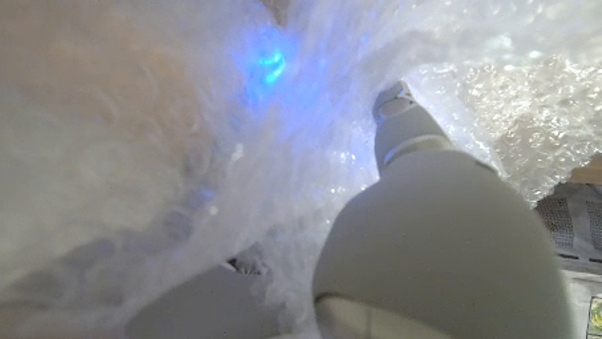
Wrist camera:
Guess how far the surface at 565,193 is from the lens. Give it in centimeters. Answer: 64.8 cm.
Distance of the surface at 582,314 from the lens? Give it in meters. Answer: 0.576 m.
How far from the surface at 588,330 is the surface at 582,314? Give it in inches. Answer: 1.2 in.
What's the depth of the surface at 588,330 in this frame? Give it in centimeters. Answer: 57.2 cm.
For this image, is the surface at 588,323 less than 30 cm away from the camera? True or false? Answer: False.
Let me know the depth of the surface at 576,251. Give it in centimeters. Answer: 60.0 cm.
